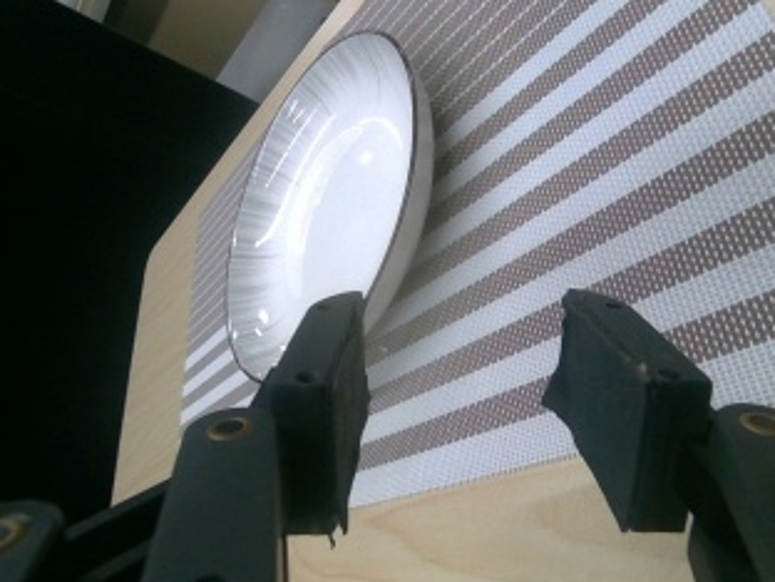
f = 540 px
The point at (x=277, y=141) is three centimetres above the work surface.
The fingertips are seven centimetres off the work surface.
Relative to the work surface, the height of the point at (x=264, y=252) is two centimetres.
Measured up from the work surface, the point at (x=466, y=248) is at zero centimetres.
